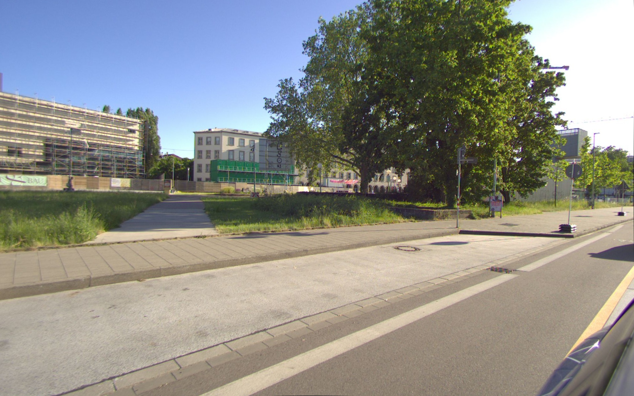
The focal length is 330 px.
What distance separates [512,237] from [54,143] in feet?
295

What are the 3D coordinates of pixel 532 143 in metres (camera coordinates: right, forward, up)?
(22.41, 33.47, 5.05)

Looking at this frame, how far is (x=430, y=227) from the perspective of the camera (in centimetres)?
1288

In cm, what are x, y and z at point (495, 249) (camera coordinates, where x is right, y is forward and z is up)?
(524, 938, -152)

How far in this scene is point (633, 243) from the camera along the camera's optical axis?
1096cm

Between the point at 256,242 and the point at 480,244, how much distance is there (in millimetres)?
6923

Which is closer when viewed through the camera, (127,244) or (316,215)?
(127,244)

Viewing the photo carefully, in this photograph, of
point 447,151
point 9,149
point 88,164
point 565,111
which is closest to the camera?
point 447,151

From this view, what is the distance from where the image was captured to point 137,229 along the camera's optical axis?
29.8 feet

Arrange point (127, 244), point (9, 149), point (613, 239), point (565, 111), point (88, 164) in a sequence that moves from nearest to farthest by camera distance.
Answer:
1. point (127, 244)
2. point (613, 239)
3. point (565, 111)
4. point (9, 149)
5. point (88, 164)

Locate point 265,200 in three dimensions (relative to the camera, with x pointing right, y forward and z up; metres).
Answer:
(-2.61, 18.15, -0.35)

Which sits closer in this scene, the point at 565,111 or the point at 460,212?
the point at 460,212

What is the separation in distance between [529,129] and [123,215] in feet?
119

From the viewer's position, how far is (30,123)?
233ft

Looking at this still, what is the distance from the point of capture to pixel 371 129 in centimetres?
2906

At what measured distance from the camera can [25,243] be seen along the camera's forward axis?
21.6 ft

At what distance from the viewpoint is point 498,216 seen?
18.6 meters

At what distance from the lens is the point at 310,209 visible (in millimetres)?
13791

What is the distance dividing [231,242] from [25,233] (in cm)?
425

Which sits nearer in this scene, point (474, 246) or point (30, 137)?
point (474, 246)

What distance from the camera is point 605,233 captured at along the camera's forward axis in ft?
46.5

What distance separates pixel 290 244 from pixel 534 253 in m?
6.59

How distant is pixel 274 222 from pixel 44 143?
281 ft
